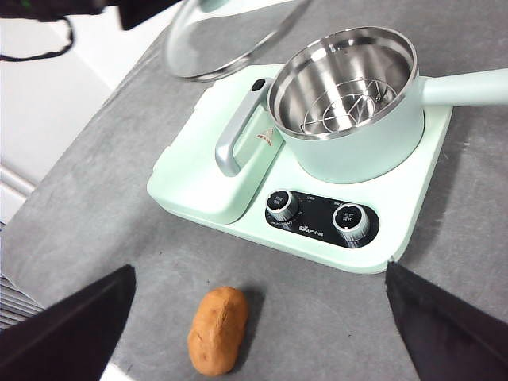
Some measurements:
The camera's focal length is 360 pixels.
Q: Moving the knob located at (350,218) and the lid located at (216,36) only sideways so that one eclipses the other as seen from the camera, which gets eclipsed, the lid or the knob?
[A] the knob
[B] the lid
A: B
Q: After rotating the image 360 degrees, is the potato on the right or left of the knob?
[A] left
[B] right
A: A
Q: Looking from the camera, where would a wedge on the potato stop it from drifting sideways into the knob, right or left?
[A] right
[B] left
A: A
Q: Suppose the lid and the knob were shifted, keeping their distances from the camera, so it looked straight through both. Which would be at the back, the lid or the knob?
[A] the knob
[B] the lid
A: B
